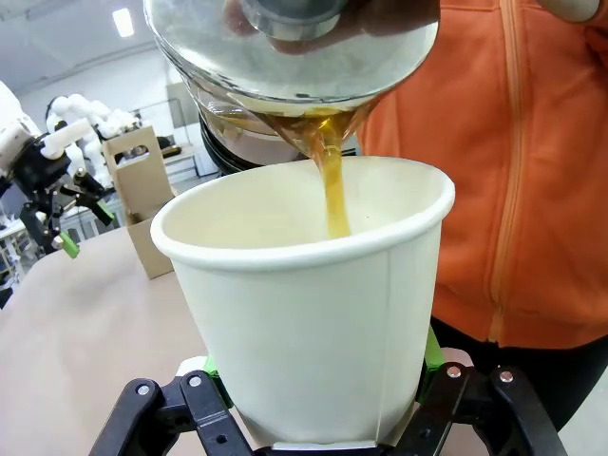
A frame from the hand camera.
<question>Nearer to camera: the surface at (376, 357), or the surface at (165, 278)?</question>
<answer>The surface at (376, 357).</answer>
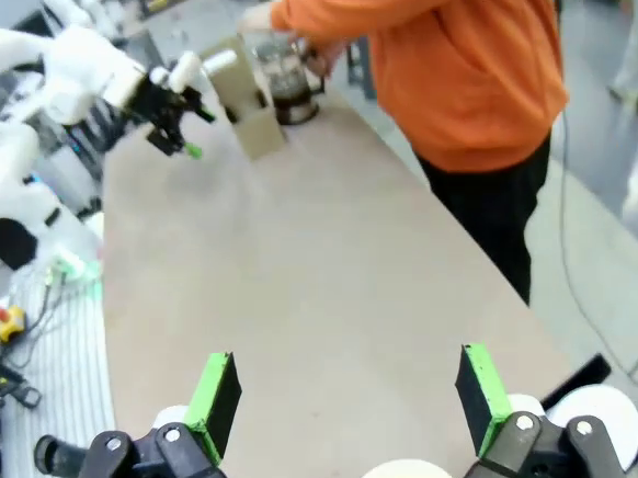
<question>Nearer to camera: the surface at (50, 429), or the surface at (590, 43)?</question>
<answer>The surface at (50, 429).</answer>
